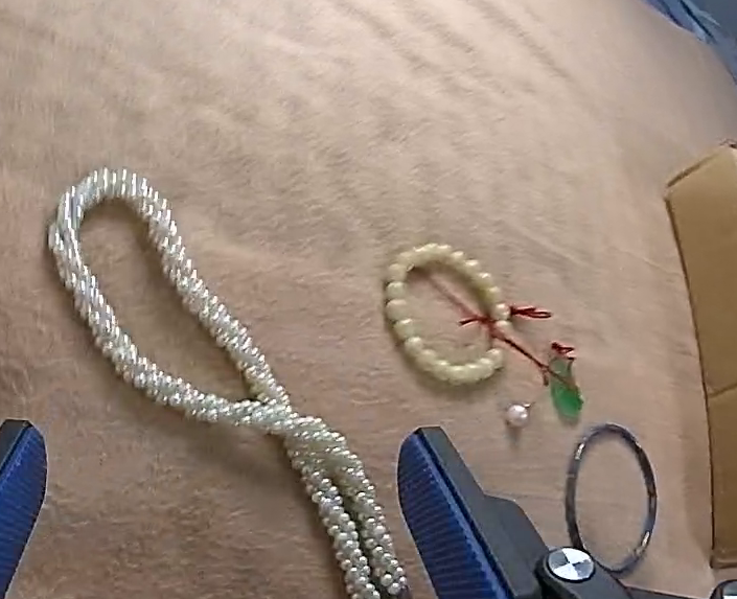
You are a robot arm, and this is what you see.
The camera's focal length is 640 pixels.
Between the point at (x=555, y=7) and the point at (x=77, y=367), what's closest to the camera?
Answer: point at (x=77, y=367)
From this vantage point, how far off is the point at (x=547, y=64) in cm? Just the number.
Answer: 39.0
what depth is the point at (x=686, y=493) at
(in cm) Just the number.
Answer: 31.6
What's the z-distance of the point at (x=73, y=423) from the camera in cm? Just the number.
Answer: 16.9
For my depth test, please say which of the point at (x=281, y=283) and the point at (x=38, y=164) is the farther object.
Answer: point at (x=281, y=283)
how far apart the point at (x=38, y=164) and the point at (x=281, y=283)
(in cm) Just the number.
Answer: 9.3
